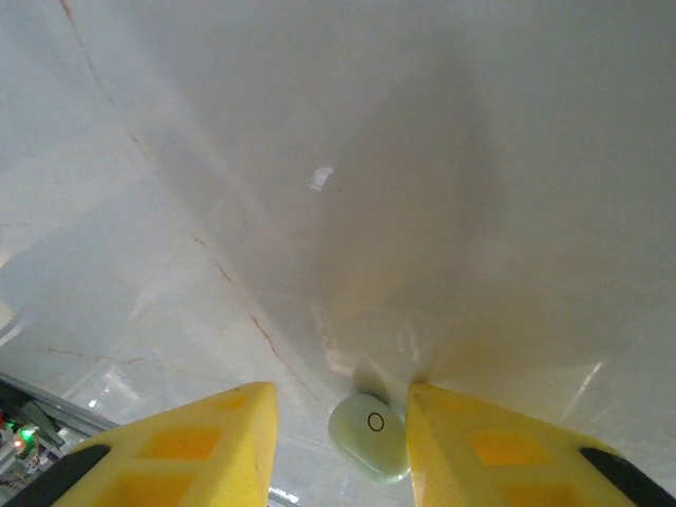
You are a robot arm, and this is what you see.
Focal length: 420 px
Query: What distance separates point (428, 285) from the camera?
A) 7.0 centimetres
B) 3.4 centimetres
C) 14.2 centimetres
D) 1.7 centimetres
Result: A
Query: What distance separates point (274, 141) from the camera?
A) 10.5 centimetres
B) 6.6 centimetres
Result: B
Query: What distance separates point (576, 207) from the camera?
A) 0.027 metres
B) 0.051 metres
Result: B
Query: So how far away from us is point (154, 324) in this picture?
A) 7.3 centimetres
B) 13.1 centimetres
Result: B
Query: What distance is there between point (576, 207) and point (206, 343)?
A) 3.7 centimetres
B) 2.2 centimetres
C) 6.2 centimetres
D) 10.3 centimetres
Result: D
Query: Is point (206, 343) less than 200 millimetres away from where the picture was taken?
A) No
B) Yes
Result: B
